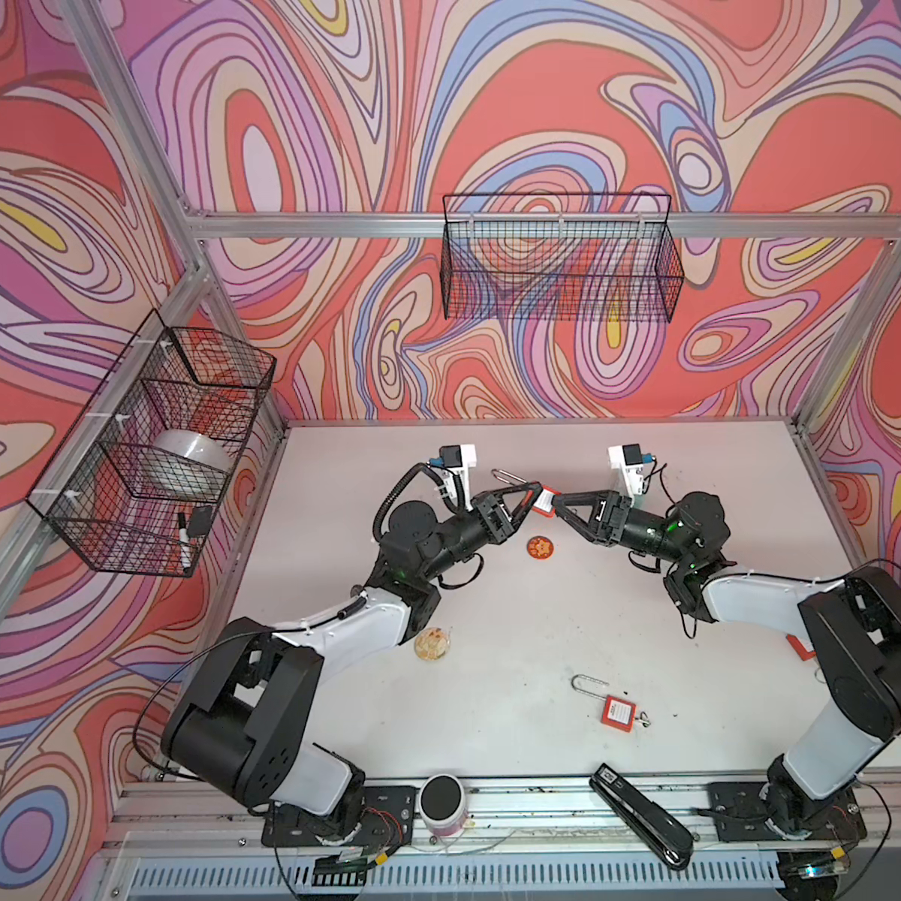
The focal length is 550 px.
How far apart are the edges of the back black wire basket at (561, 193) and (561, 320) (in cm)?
23.7
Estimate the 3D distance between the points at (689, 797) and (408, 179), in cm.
103.1
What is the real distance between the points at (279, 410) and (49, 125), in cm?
62.6
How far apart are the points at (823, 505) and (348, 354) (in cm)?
101.6
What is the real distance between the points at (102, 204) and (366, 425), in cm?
61.4
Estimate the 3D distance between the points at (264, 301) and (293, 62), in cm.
40.1
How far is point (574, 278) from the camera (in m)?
1.036
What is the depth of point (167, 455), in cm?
69.8
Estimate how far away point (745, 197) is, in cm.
92.7
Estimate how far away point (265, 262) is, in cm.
98.1
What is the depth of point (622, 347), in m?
1.148
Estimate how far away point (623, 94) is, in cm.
81.8
